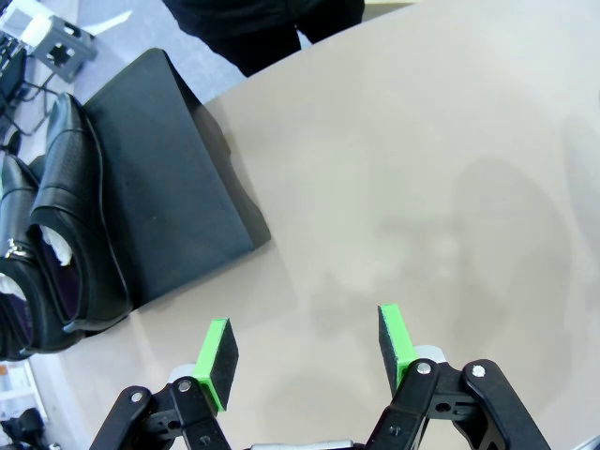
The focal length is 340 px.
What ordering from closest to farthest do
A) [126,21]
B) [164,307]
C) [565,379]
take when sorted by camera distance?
[565,379] < [164,307] < [126,21]

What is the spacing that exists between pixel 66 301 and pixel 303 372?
0.264 meters

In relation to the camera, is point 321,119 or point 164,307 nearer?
point 321,119

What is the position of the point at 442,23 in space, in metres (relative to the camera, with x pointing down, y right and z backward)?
(-0.261, 0.177, -0.349)

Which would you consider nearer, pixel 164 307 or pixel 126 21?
pixel 164 307

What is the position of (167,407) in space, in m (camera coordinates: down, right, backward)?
(0.054, -0.041, -0.088)

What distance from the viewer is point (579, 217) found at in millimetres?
285

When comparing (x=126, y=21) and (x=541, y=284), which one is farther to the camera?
(x=126, y=21)

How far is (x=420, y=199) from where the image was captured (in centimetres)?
33.9

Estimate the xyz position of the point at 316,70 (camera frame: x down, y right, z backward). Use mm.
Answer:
(-196, 18, -387)

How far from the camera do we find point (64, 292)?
0.285 m

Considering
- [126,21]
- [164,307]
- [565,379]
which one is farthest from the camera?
[126,21]

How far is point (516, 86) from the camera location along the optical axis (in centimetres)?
31.8

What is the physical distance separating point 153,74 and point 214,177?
0.136 m

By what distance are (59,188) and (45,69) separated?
3.038 m

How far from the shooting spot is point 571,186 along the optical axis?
0.291m

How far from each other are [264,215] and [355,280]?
0.125 meters

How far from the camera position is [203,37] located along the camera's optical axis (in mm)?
536

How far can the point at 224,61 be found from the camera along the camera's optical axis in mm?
1559

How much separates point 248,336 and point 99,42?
2640 millimetres

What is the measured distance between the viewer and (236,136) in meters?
0.406

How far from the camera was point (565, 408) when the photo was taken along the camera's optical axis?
0.262 metres

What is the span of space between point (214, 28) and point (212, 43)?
5.6cm
